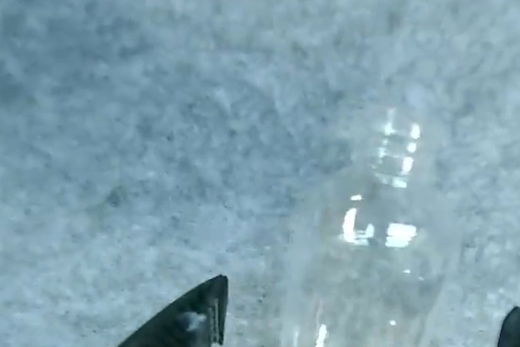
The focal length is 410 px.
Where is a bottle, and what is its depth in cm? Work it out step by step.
Location: (370, 254)
Edges: (286, 265), (444, 280)
Size in the image = √((444 - 286)² + (280 - 265)²) = 159 px
Actual size ≈ 5.3 cm
Distance from the camera = focal length · actual size / size in the image = 410 · 5.3 / 159 = 13.7 cm
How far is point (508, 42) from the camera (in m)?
0.107
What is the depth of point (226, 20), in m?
0.107
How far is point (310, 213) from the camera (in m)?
0.129
